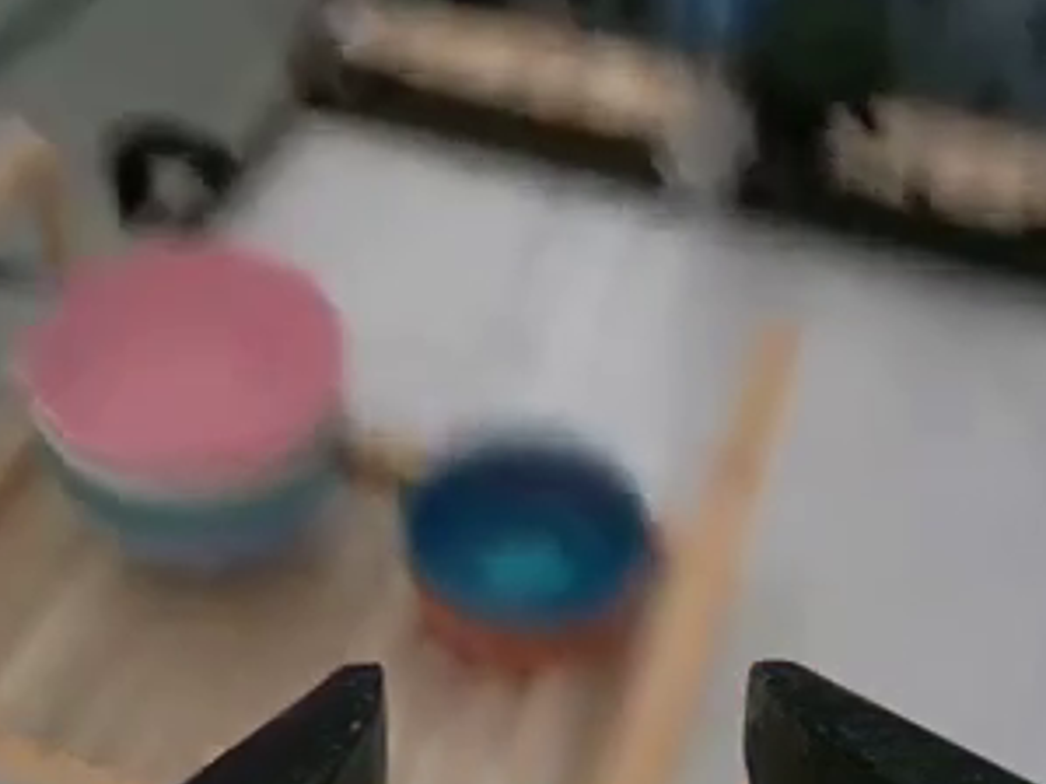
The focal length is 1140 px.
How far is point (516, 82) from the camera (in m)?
0.929
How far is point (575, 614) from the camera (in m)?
0.519
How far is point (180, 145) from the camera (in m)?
0.802
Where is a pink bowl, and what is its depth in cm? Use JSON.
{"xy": [187, 351], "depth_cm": 56.9}
